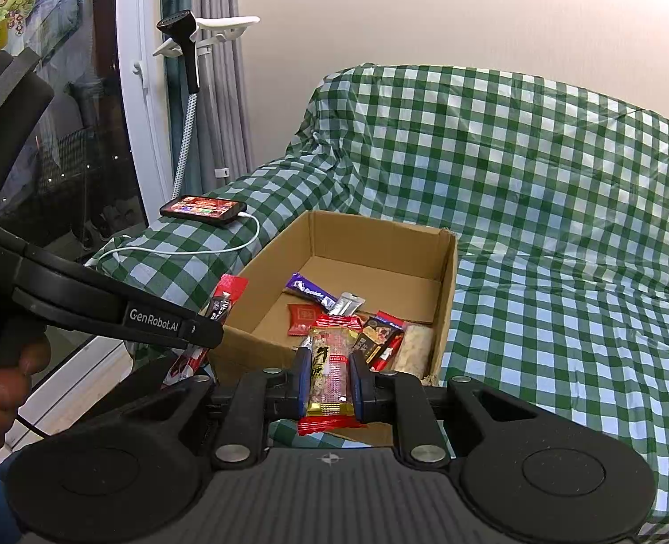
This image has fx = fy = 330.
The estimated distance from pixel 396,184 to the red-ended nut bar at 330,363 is 74.7cm.
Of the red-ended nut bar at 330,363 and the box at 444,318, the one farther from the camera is the box.
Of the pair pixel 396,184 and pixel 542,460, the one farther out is pixel 396,184.
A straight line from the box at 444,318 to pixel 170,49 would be 100.5cm long.
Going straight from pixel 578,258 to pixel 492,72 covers 49.1cm.
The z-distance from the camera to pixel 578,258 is 63.4cm.
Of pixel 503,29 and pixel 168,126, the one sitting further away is pixel 168,126.
